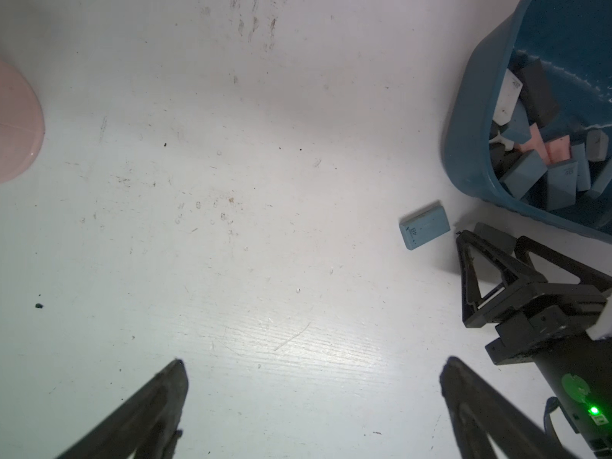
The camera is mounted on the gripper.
### In which lateral direction, left or right, does the blue eraser seen at (428,225) sit relative to the gripper?
right

### tcp to the neighbour eraser seen at (510,90) along the approach axis, how far
[cm]
18.9 centimeters

### Where is the grey eraser seen at (597,139) relative to my fingertips, in my own frame? [cm]
right 26.9 centimeters, then up 4.6 centimeters, then forward 19.3 centimeters

### From the wrist camera, does the neighbour eraser seen at (510,90) show up left or right of the gripper?
right

### how far up or down should you move the gripper, in its own frame, to line up on the neighbour eraser seen at (510,90)? [cm]
up 8.6 centimeters

### how far is the blue eraser seen at (428,225) in front of gripper along the direction its pointing
[cm]
15.7 centimeters

